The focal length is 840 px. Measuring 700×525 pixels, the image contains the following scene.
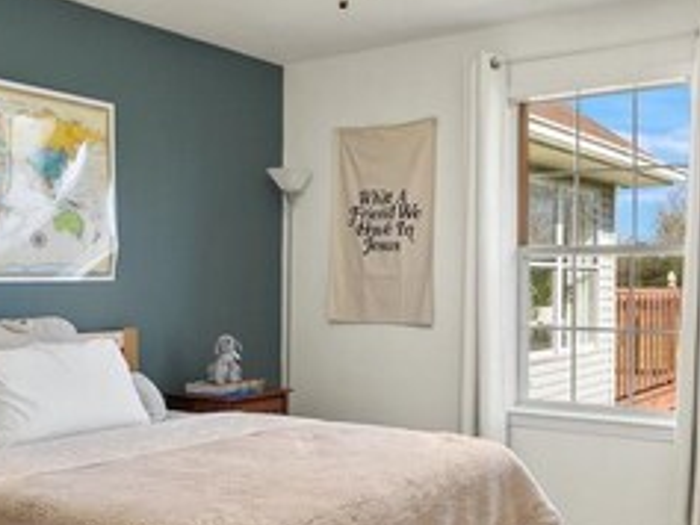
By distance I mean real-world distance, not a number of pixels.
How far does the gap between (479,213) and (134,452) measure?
212cm

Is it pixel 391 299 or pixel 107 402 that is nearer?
pixel 107 402

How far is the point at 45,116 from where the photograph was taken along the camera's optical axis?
397 cm

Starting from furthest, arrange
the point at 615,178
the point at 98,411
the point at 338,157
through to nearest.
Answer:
1. the point at 338,157
2. the point at 615,178
3. the point at 98,411

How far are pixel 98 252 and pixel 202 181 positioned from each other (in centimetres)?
77

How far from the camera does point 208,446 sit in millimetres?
3007

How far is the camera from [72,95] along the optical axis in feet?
13.5

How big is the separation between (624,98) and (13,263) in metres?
2.94

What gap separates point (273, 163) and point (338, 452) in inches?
106

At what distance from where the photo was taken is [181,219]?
15.1 feet

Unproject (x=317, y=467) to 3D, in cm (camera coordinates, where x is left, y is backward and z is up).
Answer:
(9, -263, -64)

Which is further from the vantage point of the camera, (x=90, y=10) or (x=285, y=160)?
(x=285, y=160)

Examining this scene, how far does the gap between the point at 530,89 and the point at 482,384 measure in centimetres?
153

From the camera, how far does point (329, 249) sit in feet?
16.4

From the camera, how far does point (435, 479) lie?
8.59 feet

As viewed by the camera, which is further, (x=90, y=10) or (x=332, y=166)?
(x=332, y=166)

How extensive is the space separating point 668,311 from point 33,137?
10.0 ft

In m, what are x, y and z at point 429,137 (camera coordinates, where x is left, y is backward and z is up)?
(-0.45, -4.57, 0.68)

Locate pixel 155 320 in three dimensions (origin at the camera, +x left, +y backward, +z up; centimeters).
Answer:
(98, -446, -30)

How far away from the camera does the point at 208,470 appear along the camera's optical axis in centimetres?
262

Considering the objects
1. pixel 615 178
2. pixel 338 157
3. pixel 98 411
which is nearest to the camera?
pixel 98 411

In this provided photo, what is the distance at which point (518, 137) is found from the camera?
14.4 ft

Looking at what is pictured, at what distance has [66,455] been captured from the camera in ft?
9.46
